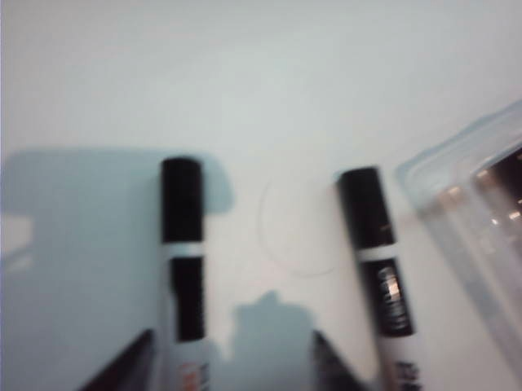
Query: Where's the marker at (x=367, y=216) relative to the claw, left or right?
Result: Right
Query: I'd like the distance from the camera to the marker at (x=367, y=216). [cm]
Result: 13.9 cm
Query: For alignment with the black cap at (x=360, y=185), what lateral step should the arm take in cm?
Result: 4.4 cm to the right
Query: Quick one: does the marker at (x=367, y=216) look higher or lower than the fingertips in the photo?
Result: Higher
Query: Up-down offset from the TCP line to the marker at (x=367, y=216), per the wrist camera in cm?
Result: 0.6 cm up
